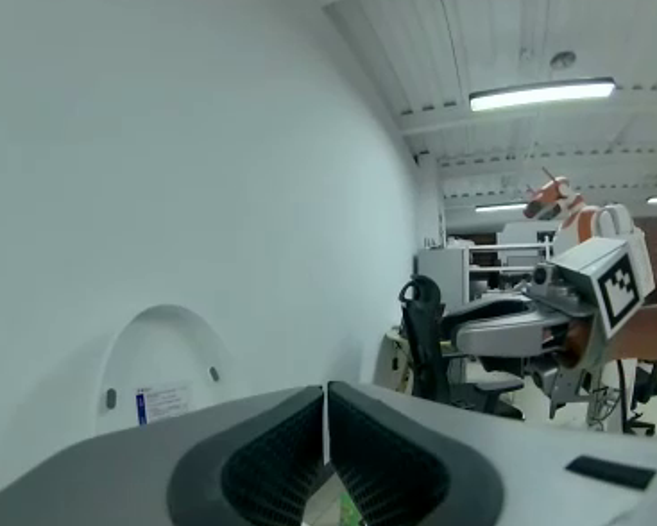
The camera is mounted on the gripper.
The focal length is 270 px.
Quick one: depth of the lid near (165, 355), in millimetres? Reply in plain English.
The lid near (165, 355) appears at a camera distance of 547 mm.

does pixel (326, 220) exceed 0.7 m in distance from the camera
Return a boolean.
True

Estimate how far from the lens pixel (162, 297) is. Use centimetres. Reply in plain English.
The range from the camera to pixel (162, 297) is 60.2 cm.

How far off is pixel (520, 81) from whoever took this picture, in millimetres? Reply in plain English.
Pixel (520, 81) is at a depth of 1870 mm.

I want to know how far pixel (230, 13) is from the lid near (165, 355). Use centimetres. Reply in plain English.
As the crow flies, pixel (230, 13) to the lid near (165, 355) is 113.4 cm.

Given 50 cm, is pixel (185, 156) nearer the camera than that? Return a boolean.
False

